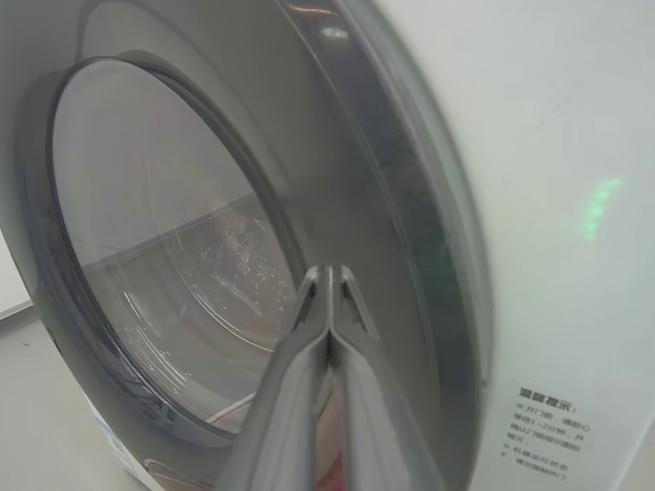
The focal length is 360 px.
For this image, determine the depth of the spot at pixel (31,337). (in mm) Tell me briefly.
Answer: The spot at pixel (31,337) sits about 952 mm away.
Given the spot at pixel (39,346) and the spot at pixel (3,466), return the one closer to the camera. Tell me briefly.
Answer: The spot at pixel (3,466) is closest.
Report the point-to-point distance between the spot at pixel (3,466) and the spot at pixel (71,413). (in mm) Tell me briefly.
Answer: That's roughly 138 mm.
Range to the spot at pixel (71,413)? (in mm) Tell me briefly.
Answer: Depth: 686 mm.
